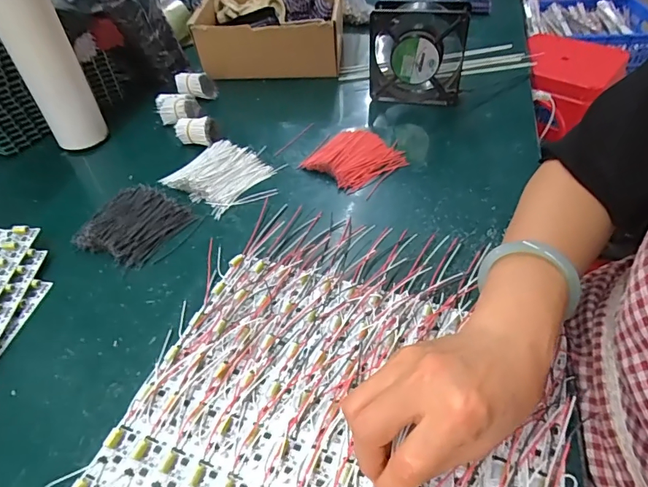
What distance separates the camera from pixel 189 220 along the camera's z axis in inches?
18.08

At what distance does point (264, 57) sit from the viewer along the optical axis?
24.86 inches

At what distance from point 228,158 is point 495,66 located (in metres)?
0.426

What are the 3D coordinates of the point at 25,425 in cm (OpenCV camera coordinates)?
(-21.8, 13.3, 31.2)

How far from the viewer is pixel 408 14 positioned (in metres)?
0.534

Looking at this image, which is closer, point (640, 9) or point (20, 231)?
point (20, 231)

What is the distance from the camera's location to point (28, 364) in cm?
34.6

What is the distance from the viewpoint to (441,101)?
592 millimetres

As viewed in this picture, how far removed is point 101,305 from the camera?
0.387m

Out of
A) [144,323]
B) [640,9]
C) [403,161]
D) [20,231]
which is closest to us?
[144,323]

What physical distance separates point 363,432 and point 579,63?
4.468ft

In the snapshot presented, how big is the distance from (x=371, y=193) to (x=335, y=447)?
27.4 centimetres

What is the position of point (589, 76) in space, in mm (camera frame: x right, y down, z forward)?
(752, -473, 1235)

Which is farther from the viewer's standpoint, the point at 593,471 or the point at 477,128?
the point at 477,128

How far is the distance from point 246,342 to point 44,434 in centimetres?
15.5

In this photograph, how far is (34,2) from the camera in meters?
0.437

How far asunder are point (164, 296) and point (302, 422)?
7.01 inches

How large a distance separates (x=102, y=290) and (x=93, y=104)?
0.285m

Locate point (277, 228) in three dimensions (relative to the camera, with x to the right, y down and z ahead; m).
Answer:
(-0.047, -0.015, 0.442)

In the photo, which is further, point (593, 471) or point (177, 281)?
point (177, 281)

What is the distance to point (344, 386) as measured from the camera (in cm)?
31.3

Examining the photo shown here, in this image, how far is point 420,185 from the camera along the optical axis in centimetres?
47.7

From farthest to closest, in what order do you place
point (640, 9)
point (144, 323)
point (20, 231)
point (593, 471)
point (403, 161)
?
1. point (640, 9)
2. point (403, 161)
3. point (20, 231)
4. point (144, 323)
5. point (593, 471)
